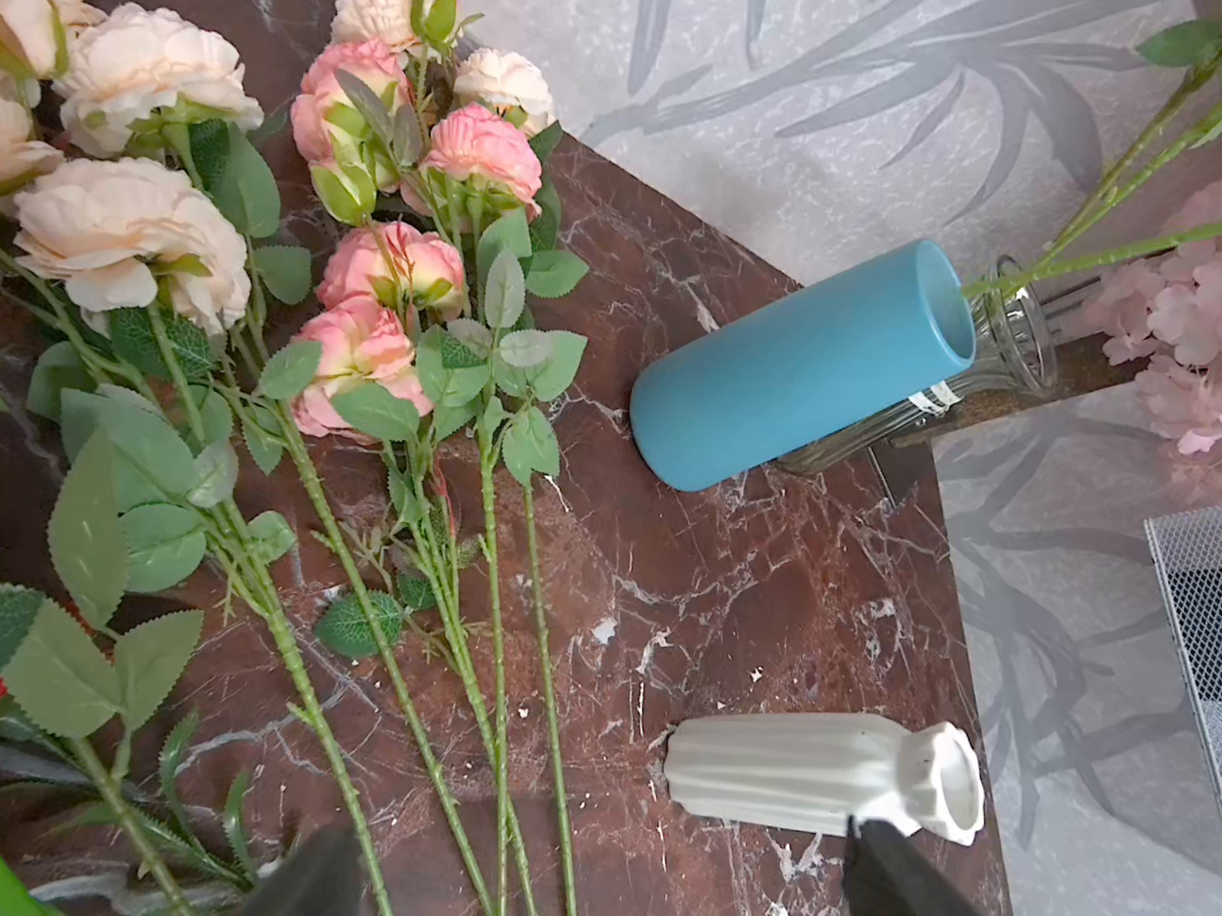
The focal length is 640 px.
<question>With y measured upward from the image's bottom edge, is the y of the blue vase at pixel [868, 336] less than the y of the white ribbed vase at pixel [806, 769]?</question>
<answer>no</answer>
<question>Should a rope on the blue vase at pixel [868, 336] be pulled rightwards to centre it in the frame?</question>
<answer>no</answer>
